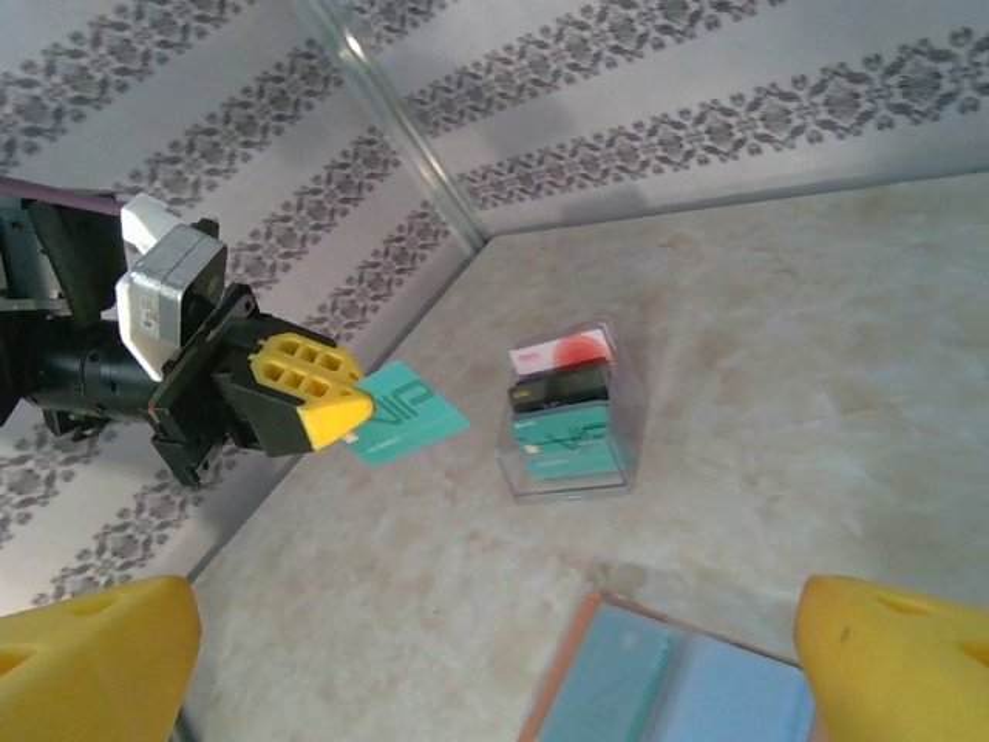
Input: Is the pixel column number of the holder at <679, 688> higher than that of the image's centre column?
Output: yes
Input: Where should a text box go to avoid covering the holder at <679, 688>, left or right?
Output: left
